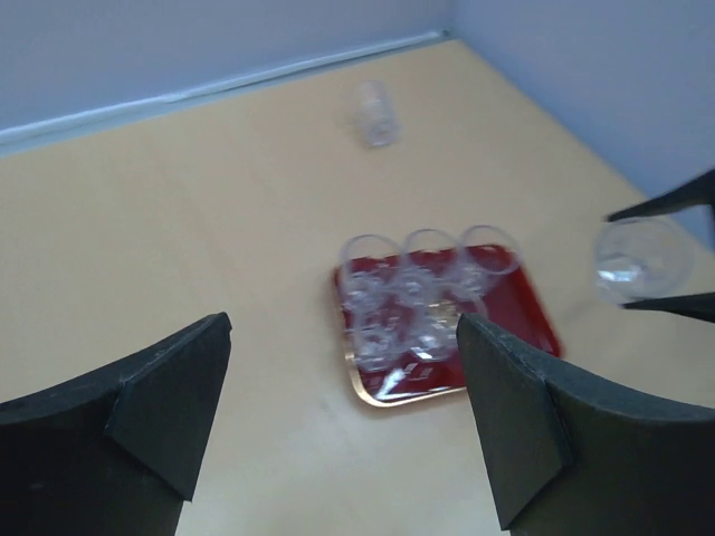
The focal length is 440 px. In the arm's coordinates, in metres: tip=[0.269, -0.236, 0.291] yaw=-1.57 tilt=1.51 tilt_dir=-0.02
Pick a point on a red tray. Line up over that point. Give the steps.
Red tray: at (413, 380)
Going straight down, the gripper lands at: (296, 477)
Error right in the picture ≈ 0.106 m
Error up in the picture ≈ 0.089 m
Picture right, in the arm's axes = (cos(yaw), sin(yaw)) = (cos(-1.57), sin(-1.57)) = (0.001, -1.000)
Picture up, in the arm's axes = (-sin(yaw), cos(yaw)) = (1.000, 0.001)
Move = error right × picture right + error up × picture up = 0.106 × (0.001, -1.000) + 0.089 × (1.000, 0.001) = (0.089, -0.106) m
New position = tip + move = (0.269, -0.236) + (0.089, -0.106) = (0.358, -0.342) m
Length of the move = √(0.089² + (-0.106)²) = 0.138 m
Lined up to begin with (within 0.02 m)? 0.138 ≥ 0.02, so no
